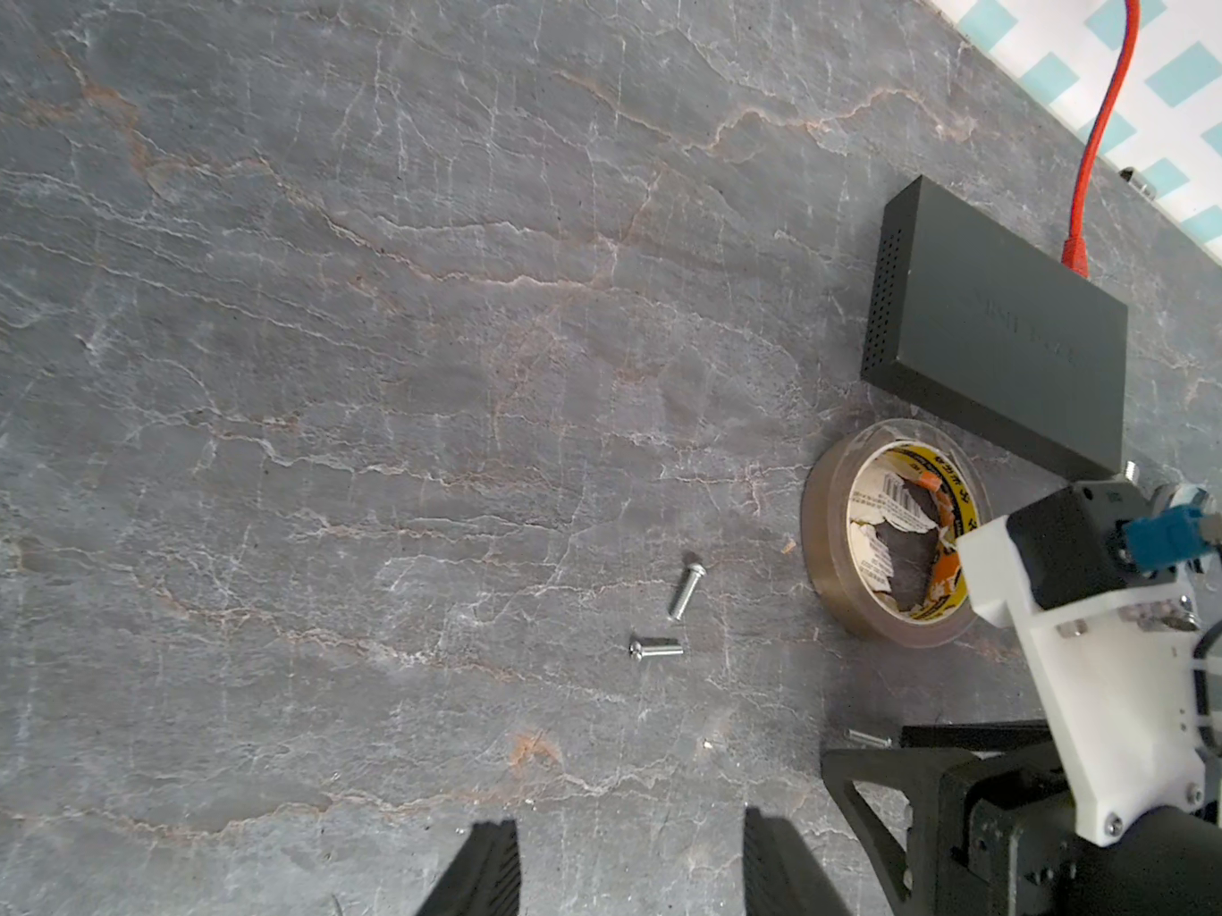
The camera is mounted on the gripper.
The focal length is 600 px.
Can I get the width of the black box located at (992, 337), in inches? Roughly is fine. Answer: 4
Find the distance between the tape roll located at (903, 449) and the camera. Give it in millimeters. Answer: 285
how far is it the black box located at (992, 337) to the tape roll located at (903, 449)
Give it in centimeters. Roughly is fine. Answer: 8
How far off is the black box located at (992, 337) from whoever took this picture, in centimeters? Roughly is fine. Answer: 30
